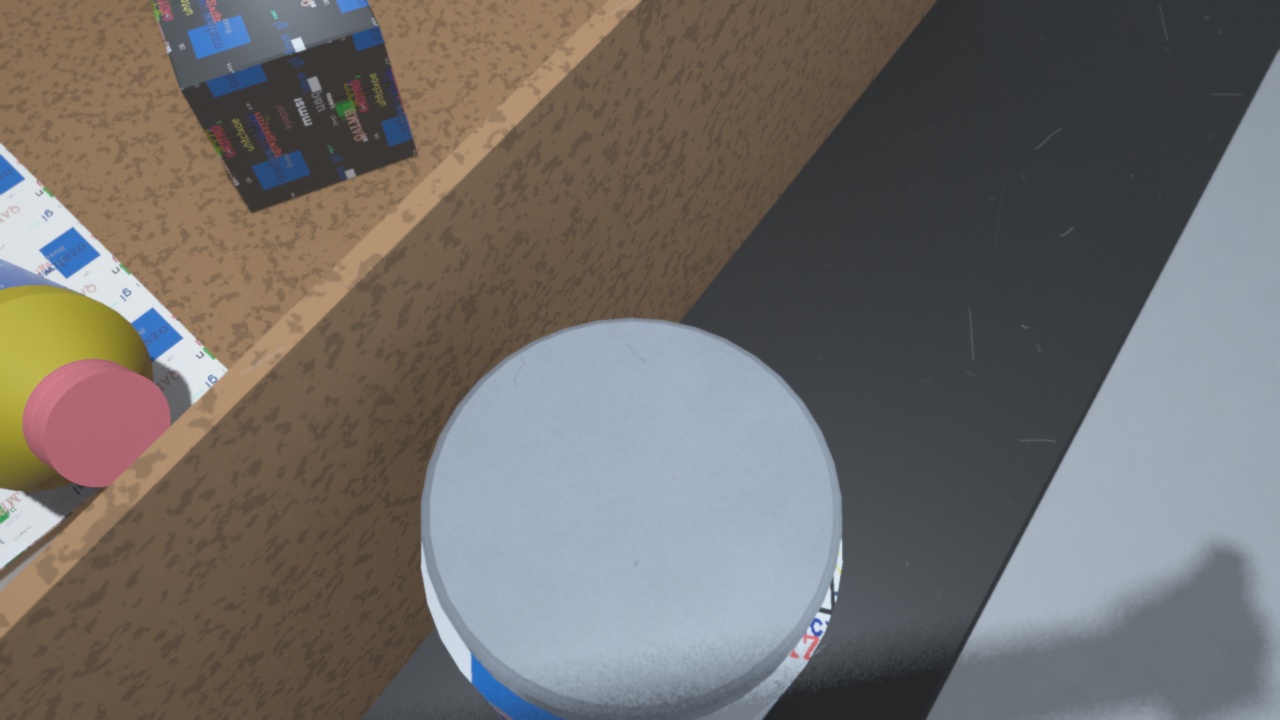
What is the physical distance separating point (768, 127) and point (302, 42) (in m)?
0.161

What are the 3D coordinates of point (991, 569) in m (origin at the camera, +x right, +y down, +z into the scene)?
(0.116, 0.069, 0.320)

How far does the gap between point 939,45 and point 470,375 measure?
0.986 feet

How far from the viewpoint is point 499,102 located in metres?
0.410

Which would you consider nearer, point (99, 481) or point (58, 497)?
point (99, 481)

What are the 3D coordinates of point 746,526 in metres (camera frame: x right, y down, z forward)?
(0.019, 0.030, 0.177)

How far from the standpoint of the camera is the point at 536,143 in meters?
0.198

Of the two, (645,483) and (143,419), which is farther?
(143,419)

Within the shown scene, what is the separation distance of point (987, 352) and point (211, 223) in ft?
0.986

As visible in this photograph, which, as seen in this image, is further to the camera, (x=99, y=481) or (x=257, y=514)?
(x=99, y=481)

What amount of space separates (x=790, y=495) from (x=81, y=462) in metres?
0.174

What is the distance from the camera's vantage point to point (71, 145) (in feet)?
1.305

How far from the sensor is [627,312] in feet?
1.002

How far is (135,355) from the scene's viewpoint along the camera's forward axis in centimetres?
26.7

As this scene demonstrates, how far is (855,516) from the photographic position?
32.8cm

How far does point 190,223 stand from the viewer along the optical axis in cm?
38.0

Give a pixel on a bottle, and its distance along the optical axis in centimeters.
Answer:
[70, 387], 23.2 centimeters

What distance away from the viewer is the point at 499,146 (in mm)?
186
